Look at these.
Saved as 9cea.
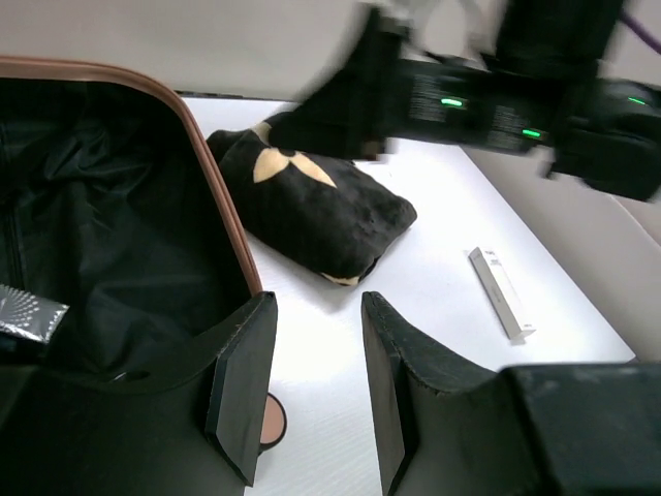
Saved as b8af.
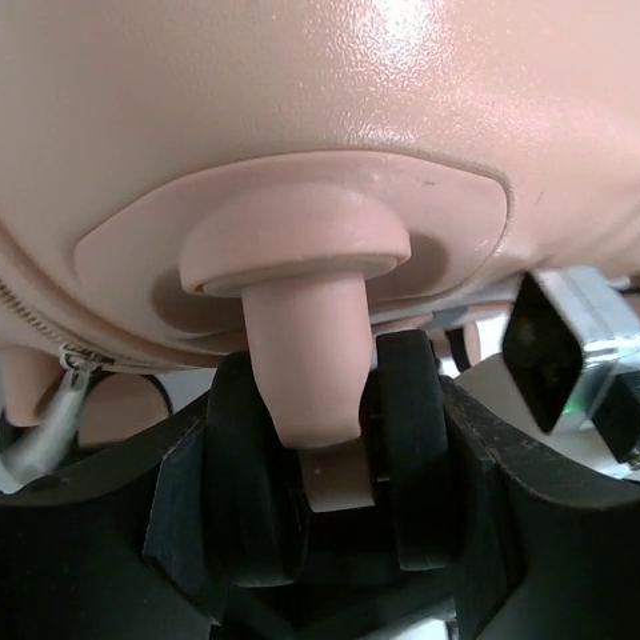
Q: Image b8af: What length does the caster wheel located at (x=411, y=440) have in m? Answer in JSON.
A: {"estimate_m": 0.048}
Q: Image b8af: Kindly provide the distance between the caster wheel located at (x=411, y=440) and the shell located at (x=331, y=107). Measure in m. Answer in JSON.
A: {"estimate_m": 0.062}
